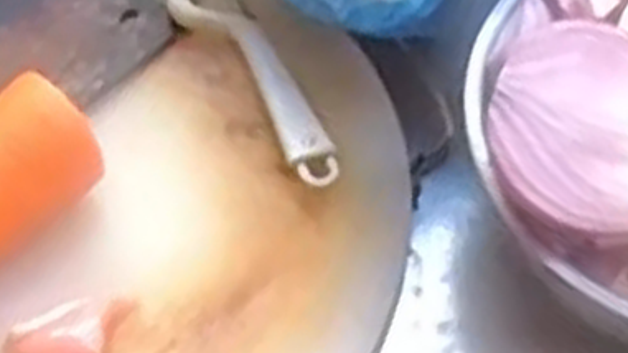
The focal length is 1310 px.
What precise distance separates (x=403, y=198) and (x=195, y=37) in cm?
15.0

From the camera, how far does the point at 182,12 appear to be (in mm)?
715

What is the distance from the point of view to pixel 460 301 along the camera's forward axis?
0.633 metres

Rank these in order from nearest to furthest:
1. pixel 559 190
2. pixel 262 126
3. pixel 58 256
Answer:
pixel 559 190
pixel 58 256
pixel 262 126

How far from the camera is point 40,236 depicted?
618 millimetres

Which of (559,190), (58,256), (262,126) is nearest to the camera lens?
(559,190)

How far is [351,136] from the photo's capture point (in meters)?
0.662

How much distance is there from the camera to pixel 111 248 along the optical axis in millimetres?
614

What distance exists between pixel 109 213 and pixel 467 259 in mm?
175

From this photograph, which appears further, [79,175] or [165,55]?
[165,55]

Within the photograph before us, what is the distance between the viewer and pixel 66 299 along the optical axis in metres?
0.601

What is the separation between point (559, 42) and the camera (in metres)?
0.557

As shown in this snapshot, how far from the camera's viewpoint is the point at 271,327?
611 mm

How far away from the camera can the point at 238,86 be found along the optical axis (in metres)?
0.690

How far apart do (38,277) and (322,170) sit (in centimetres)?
14.6

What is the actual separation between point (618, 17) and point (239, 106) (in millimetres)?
197

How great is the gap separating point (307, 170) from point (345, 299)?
66 mm

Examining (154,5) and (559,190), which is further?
(154,5)

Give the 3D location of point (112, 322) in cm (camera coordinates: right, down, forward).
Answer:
(-9.2, 6.7, 59.7)

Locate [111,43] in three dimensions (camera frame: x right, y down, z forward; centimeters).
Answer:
(-10.9, -7.1, 70.2)

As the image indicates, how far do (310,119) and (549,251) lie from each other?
0.512 feet

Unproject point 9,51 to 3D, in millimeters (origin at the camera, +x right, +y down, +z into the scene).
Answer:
(-163, -66, 697)

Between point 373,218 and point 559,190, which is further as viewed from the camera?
point 373,218
